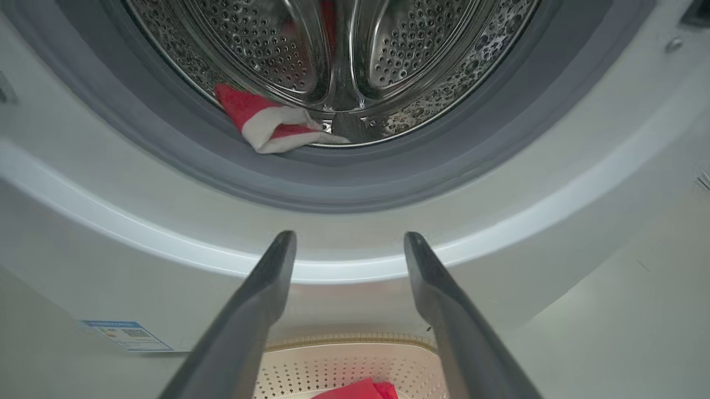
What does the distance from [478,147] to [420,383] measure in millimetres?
283

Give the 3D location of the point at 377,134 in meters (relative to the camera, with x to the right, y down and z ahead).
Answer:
(0.017, -0.062, 0.203)

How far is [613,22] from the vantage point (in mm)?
129

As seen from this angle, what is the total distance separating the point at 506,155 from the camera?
18.5 cm

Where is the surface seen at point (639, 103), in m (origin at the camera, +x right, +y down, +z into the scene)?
(0.179, -0.072, 0.158)

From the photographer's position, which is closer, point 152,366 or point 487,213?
point 487,213

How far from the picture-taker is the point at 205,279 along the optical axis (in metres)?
0.234

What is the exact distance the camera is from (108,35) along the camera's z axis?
0.469 feet

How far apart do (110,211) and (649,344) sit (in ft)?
2.479

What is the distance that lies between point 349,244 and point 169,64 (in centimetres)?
19.2

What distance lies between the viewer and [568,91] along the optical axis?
155mm

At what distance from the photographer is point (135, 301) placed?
0.832 ft

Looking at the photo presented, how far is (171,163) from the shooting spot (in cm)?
17.3

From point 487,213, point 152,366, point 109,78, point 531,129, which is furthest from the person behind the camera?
point 152,366

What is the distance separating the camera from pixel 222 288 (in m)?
0.246

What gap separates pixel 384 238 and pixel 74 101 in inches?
8.55

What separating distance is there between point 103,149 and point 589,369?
635mm

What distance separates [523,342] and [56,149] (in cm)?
57.6

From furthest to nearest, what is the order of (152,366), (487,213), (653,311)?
(653,311) → (152,366) → (487,213)

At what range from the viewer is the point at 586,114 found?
0.546ft

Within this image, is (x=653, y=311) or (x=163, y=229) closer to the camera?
(x=163, y=229)

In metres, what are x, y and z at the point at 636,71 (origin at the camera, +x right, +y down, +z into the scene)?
(0.165, -0.086, 0.147)

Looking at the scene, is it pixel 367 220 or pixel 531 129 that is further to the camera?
pixel 367 220
